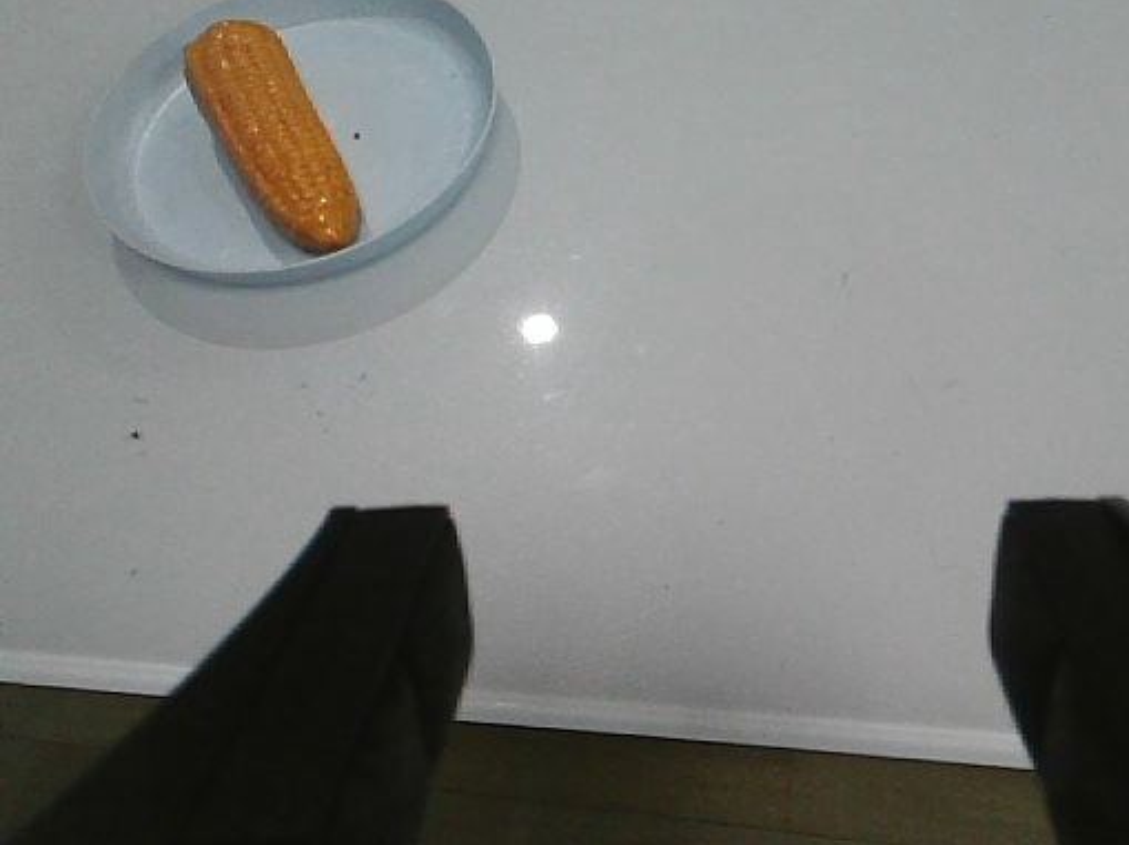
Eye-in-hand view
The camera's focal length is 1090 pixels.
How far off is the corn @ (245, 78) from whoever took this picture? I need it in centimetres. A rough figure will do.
48 centimeters.
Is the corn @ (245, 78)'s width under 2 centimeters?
No.
